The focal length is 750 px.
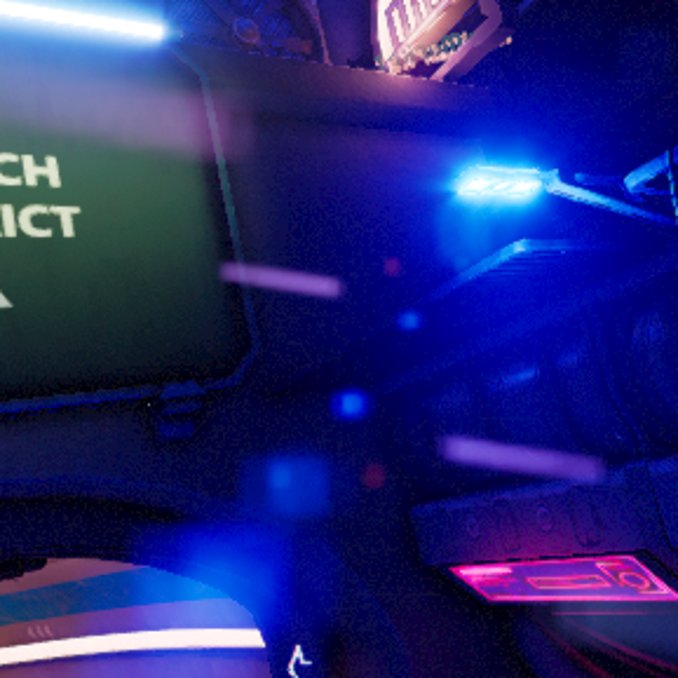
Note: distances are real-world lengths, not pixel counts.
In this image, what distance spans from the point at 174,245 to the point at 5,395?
322 centimetres

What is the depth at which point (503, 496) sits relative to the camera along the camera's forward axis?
10549 millimetres

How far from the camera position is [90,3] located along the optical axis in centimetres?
1619

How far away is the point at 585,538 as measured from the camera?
928 centimetres

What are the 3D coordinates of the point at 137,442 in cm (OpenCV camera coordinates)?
(-286, 151, 1095)

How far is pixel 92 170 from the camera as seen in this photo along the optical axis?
11149 millimetres

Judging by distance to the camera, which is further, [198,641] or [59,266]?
[198,641]

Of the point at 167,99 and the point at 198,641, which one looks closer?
the point at 167,99

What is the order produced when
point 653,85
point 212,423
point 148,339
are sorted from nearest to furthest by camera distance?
point 148,339 → point 212,423 → point 653,85

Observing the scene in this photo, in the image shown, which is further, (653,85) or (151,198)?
(653,85)

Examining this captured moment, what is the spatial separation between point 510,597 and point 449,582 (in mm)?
1098

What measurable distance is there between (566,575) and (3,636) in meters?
24.2

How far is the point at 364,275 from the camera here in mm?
13747

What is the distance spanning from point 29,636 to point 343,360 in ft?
72.8

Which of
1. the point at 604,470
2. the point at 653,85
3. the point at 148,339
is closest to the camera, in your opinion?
the point at 604,470

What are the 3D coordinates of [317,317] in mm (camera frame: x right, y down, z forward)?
(-323, -334, 13005)

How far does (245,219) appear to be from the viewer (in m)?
12.9

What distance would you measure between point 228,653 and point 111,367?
12.0 metres

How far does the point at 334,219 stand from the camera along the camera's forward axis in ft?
45.2

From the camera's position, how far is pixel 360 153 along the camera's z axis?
14.5 meters

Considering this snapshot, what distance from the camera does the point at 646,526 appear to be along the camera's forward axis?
844 cm

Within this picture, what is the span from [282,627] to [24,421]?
7.86m

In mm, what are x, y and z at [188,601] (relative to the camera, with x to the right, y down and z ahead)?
(-3841, 6876, 19631)
